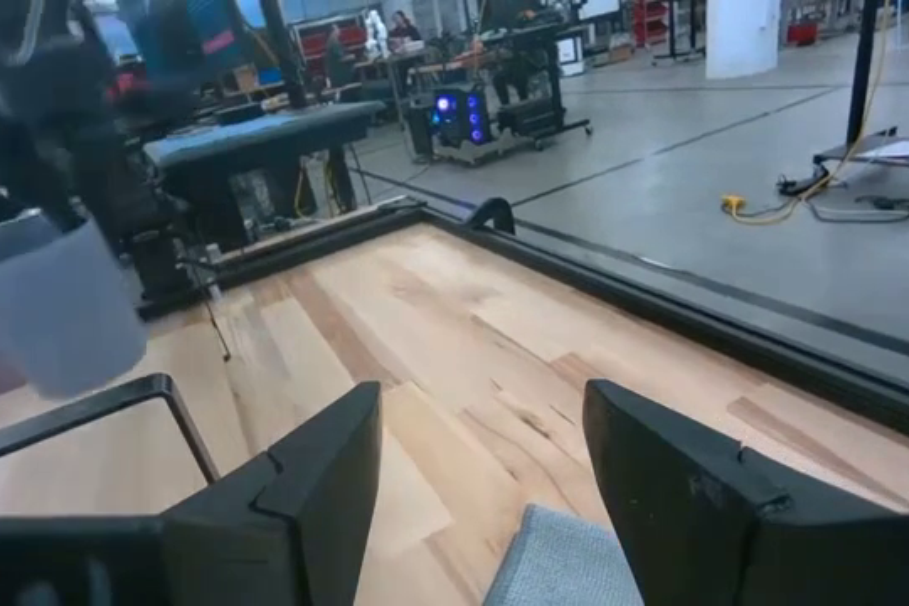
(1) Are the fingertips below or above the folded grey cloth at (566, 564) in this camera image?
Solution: The fingertips appear above the folded grey cloth at (566, 564) in the camera image.
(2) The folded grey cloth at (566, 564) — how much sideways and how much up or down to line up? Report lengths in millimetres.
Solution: About 51 mm to the right and 142 mm down.
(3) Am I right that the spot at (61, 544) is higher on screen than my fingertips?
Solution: No.
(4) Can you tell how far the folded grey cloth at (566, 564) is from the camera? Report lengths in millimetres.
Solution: Roughly 248 mm from the viewpoint.
